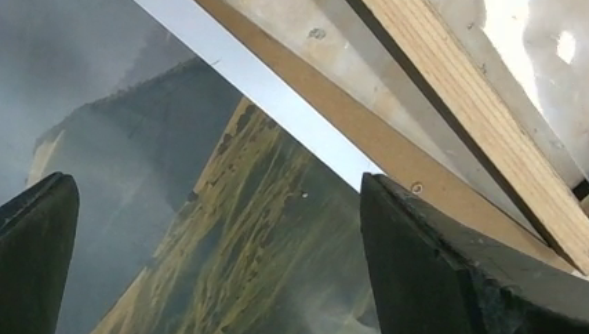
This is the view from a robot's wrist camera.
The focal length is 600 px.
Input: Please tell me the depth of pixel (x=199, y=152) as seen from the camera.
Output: 20.1 cm
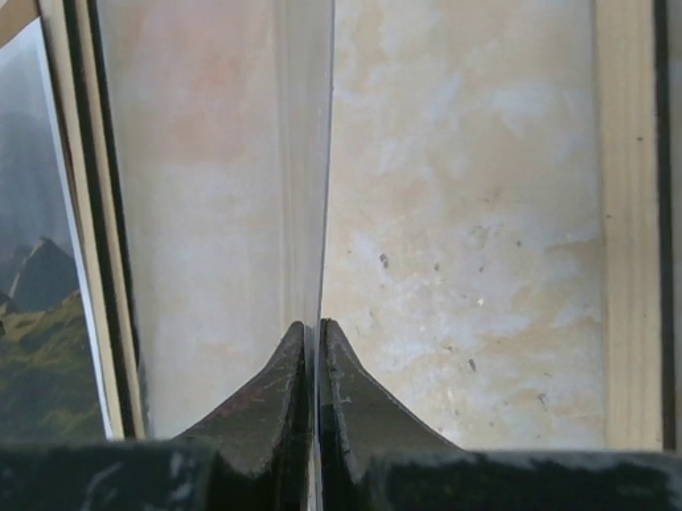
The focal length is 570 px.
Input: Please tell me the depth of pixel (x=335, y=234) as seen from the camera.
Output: 26.4 cm
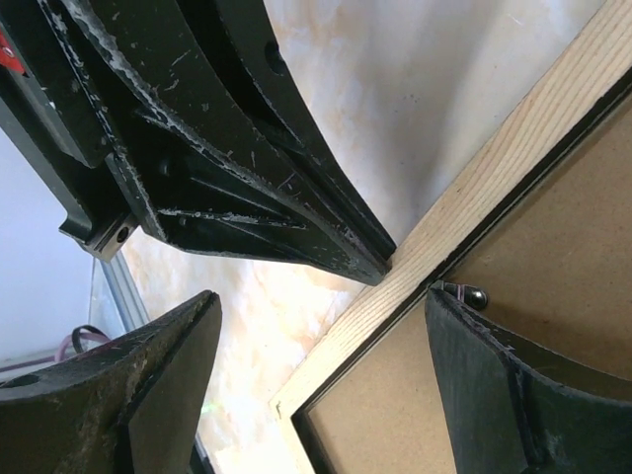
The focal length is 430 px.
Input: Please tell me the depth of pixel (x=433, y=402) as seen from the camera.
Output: 15.5 cm
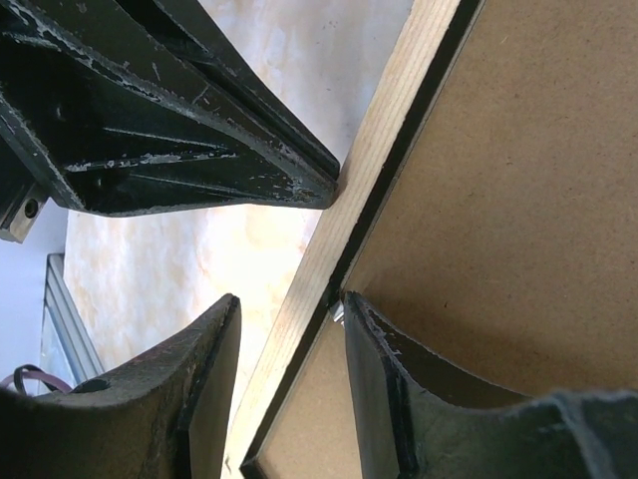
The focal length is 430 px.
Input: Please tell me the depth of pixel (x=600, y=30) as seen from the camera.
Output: 9.7 cm
